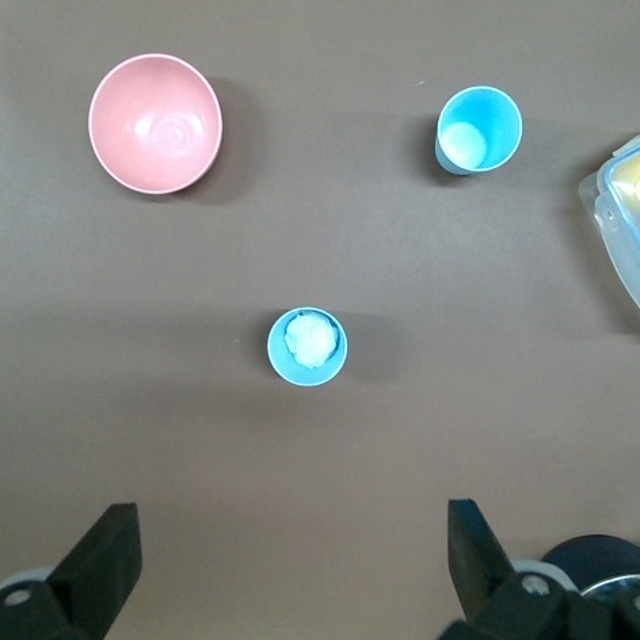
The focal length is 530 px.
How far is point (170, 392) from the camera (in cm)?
59.5
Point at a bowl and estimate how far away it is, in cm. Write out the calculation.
Location: (153, 111)
Opposite edges: (155, 53), (155, 193)
Span in pixels = 193 - 53 = 140 px
True span ≈ 13.6 cm
Distance from the camera = focal length * true span / span in pixels = 530 * 13.6 / 140 = 51.5 cm
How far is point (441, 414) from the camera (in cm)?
58.5
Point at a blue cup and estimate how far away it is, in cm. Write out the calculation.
Location: (479, 134)
Opposite edges: (478, 87), (478, 171)
Span in pixels = 171 - 87 = 84 px
True span ≈ 8.7 cm
Distance from the camera = focal length * true span / span in pixels = 530 * 8.7 / 84 = 54.9 cm
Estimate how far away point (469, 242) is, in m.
0.56
